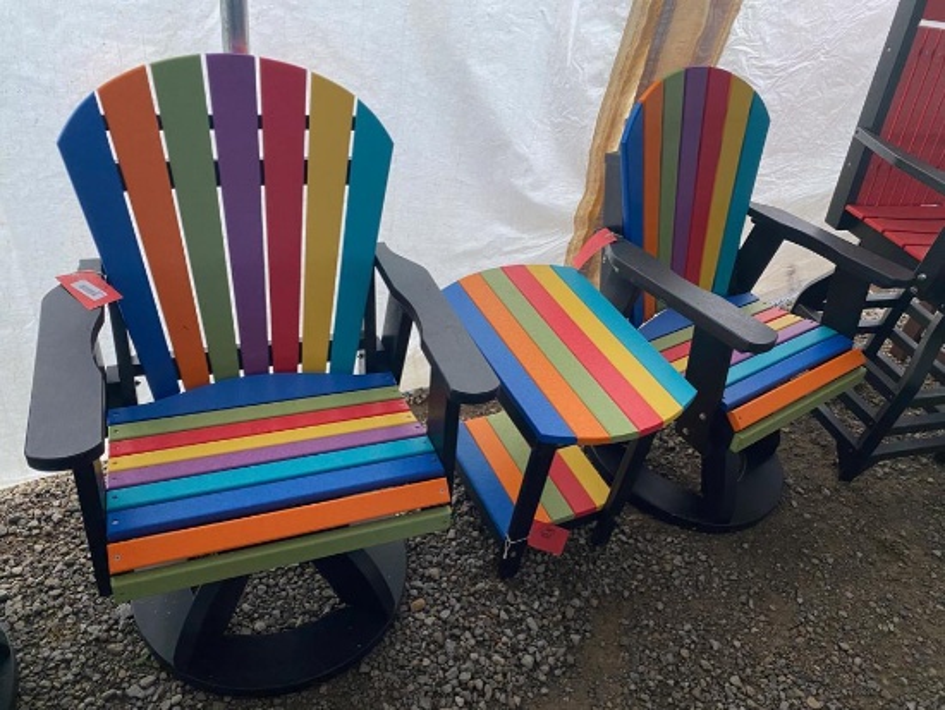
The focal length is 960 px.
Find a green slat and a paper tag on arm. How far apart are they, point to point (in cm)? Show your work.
Green slat: pixel (277, 554), depth ≈ 141.3 cm
Paper tag on arm: pixel (88, 289), depth ≈ 150.1 cm
Difference across the image ≈ 50.5 cm
Depth difference = 150.1 − 141.3 = 8.8 cm
Distance = √(difference across the image² + depth difference²) = √(50.5² + 8.8²) = 51.3 cm
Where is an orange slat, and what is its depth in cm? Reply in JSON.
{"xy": [274, 526], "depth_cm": 141.0}
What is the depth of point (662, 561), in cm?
202.8
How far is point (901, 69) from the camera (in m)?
2.086
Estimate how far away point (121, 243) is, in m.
1.549
